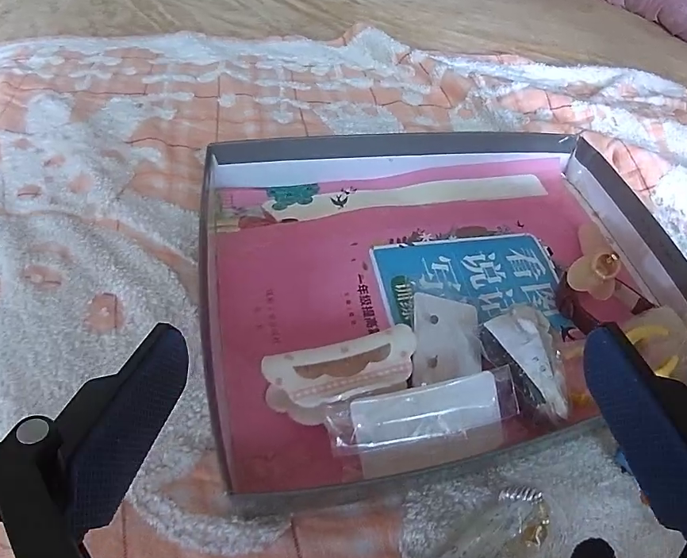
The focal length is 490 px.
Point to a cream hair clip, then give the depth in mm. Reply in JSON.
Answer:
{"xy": [335, 377], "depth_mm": 222}

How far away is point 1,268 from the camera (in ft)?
0.856

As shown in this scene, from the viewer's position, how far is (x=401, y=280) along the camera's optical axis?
0.293m

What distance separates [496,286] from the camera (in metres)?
0.297

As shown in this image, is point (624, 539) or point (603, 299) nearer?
point (624, 539)

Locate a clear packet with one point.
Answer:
[424, 417]

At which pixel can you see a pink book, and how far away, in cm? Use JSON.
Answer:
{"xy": [303, 269], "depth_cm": 29.3}

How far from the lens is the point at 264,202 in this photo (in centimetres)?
33.1

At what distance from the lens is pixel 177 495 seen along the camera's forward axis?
0.198 metres

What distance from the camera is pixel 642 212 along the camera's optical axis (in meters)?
0.316

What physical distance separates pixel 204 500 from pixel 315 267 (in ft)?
0.496

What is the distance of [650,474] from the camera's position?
72 mm

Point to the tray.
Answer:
(224,325)

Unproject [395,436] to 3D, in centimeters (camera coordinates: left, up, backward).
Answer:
(-2.2, -7.1, -21.0)

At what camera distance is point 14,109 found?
0.371 m

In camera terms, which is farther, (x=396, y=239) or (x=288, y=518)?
(x=396, y=239)

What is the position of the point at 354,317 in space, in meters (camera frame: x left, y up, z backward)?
(-0.006, -0.021, -0.275)

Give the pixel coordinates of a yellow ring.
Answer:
[654,331]

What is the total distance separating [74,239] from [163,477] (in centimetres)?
16.9

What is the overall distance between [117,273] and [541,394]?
9.60 inches

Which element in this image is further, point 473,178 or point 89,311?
point 473,178

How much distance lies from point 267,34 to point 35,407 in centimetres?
49.4

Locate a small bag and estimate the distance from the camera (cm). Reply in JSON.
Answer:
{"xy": [481, 544], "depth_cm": 18.1}
